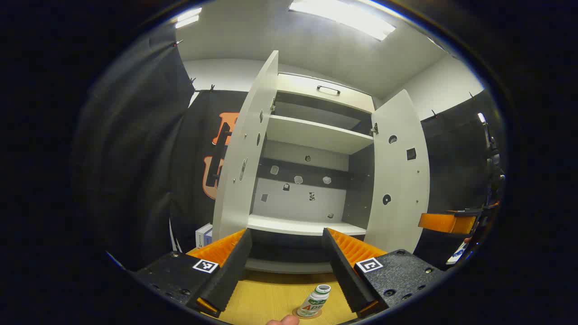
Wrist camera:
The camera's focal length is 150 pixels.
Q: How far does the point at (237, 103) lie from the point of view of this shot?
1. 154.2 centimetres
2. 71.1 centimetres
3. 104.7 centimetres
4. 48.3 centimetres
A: 3. 104.7 centimetres
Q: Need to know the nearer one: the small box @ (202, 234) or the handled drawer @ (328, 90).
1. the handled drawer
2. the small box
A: 2. the small box
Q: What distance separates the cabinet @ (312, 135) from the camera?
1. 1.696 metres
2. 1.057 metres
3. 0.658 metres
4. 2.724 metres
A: 3. 0.658 metres
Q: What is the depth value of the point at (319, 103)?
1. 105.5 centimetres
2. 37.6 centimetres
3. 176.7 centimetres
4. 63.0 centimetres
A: 4. 63.0 centimetres
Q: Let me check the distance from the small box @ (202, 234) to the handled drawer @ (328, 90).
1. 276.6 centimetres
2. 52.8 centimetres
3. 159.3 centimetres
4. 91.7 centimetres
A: 4. 91.7 centimetres
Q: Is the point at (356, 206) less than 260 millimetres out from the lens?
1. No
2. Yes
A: 1. No
